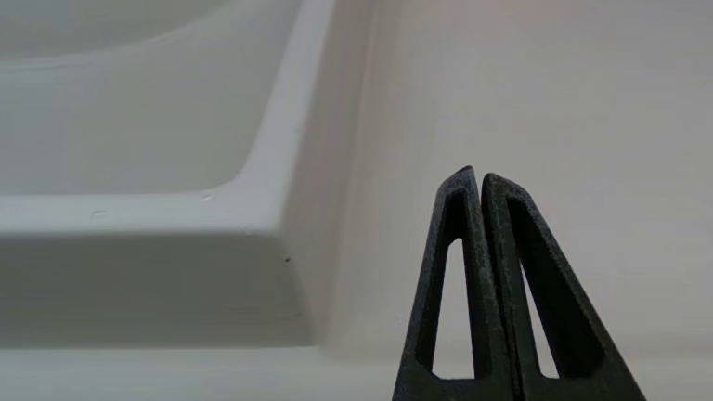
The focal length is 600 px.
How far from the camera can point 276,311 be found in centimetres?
19.2

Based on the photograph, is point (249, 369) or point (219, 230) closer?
point (219, 230)

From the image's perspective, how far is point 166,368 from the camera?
0.20 meters

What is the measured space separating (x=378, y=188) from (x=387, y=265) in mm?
42

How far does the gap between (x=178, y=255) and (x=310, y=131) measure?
63 mm

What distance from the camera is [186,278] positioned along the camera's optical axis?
0.605 ft

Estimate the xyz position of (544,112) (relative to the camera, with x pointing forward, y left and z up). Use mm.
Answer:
(282, -91, 43)

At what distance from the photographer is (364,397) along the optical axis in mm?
183

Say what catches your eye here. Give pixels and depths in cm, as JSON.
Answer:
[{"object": "counter", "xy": [680, 112], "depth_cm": 27.1}]

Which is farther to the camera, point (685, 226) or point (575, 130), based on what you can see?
point (575, 130)

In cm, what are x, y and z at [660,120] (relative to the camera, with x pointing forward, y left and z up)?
(26.9, -14.5, 3.9)

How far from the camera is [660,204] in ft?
0.77

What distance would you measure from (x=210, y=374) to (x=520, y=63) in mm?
218

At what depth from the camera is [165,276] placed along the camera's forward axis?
0.603ft

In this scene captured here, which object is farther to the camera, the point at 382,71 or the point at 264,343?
the point at 382,71

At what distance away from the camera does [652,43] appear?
0.31m

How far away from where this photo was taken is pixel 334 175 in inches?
9.38

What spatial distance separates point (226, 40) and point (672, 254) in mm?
320
